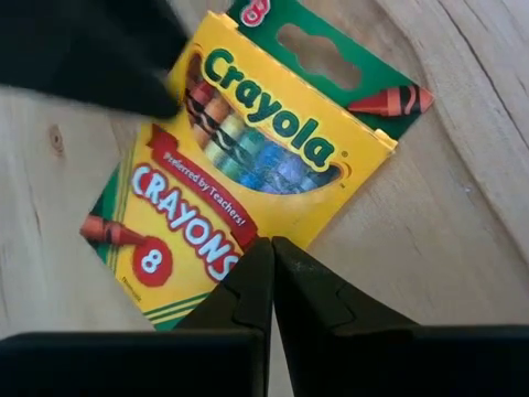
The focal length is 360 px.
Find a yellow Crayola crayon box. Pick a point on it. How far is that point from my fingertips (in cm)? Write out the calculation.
Where the fingertips would meet: pixel (278, 257), depth ≈ 10.9 cm
Yellow Crayola crayon box: pixel (240, 172), depth ≈ 11.2 cm
Forward = object depth - fingertip depth = 11.2 - 10.9 = 0.3 cm
Right of the fingertips ≈ -1.2 cm
Down from the fingertips ≈ -2.6 cm
Total distance = sqrt(forward^2 + right^2 + down^2) = sqrt(0.3^2 + (-1.2)^2 + (-2.6)^2) = 2.9 cm
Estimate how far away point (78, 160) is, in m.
0.159
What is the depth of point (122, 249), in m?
0.132
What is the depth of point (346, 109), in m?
0.105
